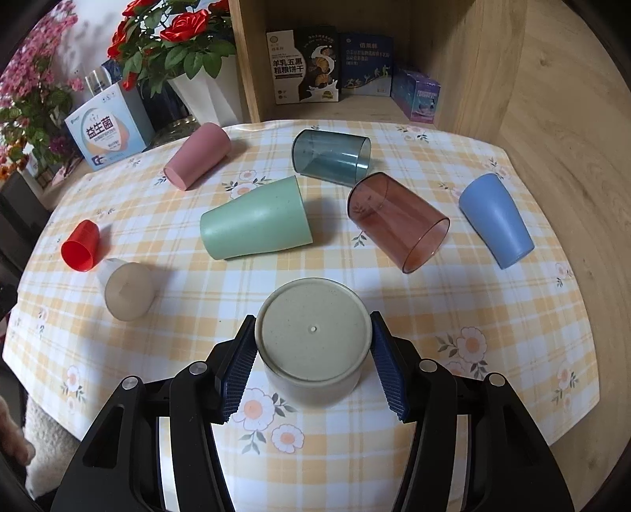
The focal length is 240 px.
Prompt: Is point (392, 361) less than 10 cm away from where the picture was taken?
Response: Yes.

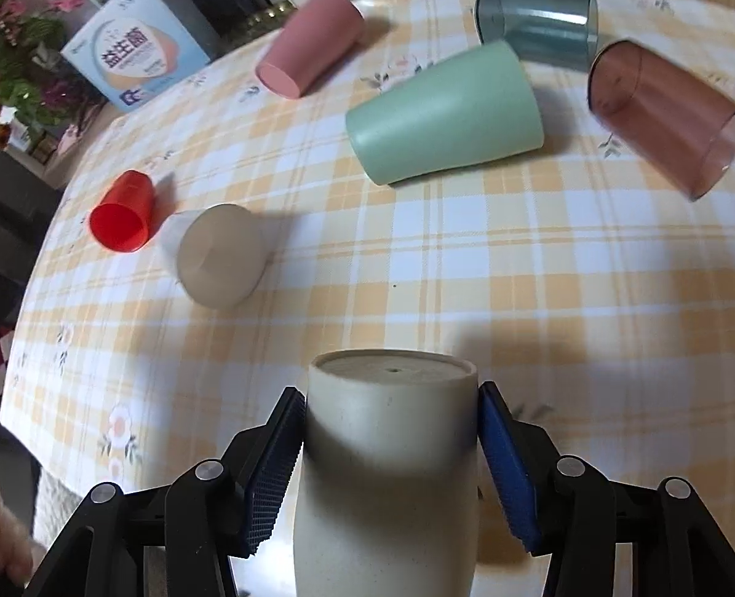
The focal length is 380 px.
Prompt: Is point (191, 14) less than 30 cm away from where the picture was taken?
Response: No.

